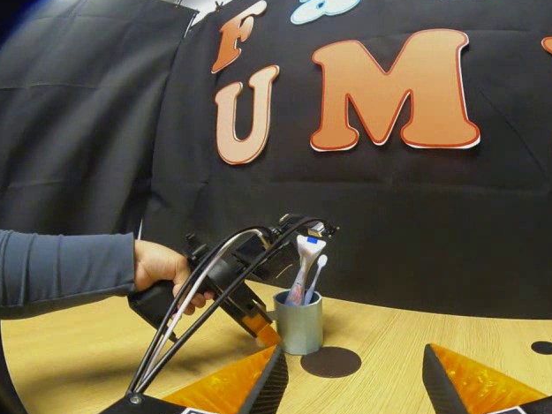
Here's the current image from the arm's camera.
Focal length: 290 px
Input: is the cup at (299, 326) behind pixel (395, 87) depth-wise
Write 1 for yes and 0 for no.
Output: 0
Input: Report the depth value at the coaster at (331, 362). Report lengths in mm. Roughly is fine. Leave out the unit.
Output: 346
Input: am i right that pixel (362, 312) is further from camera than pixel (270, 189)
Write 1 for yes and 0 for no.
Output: 0
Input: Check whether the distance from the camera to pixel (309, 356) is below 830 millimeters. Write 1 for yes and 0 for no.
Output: 1
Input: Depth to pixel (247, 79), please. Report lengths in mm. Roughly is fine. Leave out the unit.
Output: 759
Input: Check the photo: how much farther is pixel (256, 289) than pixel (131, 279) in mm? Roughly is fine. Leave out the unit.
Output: 416
